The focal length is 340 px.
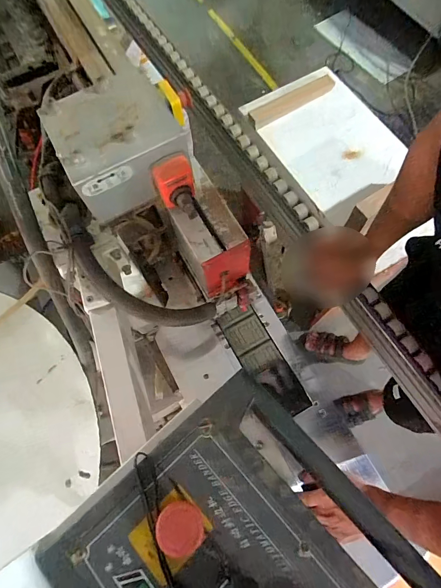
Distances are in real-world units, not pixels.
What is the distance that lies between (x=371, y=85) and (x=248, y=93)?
2.590 feet

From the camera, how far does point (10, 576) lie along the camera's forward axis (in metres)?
0.264

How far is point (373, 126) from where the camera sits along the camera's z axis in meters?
1.042

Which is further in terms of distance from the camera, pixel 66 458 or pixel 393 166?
pixel 393 166

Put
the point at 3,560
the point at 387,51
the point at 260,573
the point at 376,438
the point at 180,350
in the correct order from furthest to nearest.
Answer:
the point at 387,51
the point at 376,438
the point at 180,350
the point at 3,560
the point at 260,573

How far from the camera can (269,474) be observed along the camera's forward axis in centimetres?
34.0

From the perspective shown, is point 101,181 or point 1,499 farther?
point 1,499

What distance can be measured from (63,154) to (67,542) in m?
0.427

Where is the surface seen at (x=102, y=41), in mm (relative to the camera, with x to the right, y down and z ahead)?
(-232, -498, 675)

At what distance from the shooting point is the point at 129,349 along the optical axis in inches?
20.67

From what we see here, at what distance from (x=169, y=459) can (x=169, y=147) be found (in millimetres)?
376

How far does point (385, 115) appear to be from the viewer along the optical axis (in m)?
2.039

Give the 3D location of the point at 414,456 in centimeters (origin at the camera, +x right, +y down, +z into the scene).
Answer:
(91.1, 76.0, 160.3)

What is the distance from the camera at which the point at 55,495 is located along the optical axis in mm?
617

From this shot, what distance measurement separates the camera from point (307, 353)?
1.558 m

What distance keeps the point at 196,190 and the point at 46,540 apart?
464mm

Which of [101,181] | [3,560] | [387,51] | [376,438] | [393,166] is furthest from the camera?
[387,51]

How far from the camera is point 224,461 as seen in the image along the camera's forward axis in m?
0.340

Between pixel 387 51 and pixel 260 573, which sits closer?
pixel 260 573

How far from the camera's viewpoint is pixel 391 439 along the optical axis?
167.5cm

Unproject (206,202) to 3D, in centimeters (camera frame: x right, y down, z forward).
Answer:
(-2.2, -14.2, 53.1)

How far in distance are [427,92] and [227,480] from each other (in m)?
2.459

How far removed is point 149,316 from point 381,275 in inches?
27.47
